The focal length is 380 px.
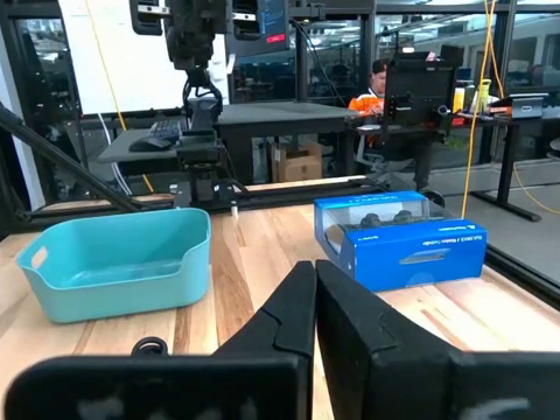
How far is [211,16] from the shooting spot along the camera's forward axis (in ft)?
1.697

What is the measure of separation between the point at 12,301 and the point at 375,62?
3420 millimetres

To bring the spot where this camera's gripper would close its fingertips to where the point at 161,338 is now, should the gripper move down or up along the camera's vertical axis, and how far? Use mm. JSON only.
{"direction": "down", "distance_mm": 113}

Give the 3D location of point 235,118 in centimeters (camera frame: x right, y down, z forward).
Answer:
(-13.7, -28.0, 114.8)

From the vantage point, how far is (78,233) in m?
0.485

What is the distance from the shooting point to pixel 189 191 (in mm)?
760

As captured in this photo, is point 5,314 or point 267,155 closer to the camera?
point 5,314

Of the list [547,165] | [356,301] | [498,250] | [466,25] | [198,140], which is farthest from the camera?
[547,165]

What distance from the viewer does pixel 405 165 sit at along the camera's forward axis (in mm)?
3629

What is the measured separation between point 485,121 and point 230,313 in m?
2.600

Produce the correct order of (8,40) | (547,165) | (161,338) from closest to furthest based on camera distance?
(161,338) < (8,40) < (547,165)

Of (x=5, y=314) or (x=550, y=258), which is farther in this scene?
(x=550, y=258)

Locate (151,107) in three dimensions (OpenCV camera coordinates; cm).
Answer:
(-101.6, -80.6, 295.5)

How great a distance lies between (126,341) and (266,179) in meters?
3.042

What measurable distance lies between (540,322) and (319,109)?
104.7 centimetres

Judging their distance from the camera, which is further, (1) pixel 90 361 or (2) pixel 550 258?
(2) pixel 550 258

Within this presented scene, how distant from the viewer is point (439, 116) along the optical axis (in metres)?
2.311

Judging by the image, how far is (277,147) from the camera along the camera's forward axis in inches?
127.12

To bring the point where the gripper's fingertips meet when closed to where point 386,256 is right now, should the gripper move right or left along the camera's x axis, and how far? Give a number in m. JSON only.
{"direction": "right", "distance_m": 0.113}

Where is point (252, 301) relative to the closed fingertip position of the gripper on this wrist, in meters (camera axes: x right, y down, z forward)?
(-0.043, 0.089, 0.330)

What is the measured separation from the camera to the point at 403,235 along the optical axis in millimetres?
446

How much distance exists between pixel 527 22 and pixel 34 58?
471.6 centimetres

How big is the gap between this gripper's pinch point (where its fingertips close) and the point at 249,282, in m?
0.382

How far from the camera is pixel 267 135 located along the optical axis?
3.633 feet

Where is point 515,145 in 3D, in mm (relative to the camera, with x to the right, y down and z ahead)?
(1852, -511, 2931)

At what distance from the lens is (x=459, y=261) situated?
17.85 inches

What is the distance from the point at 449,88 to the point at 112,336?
8.051 feet
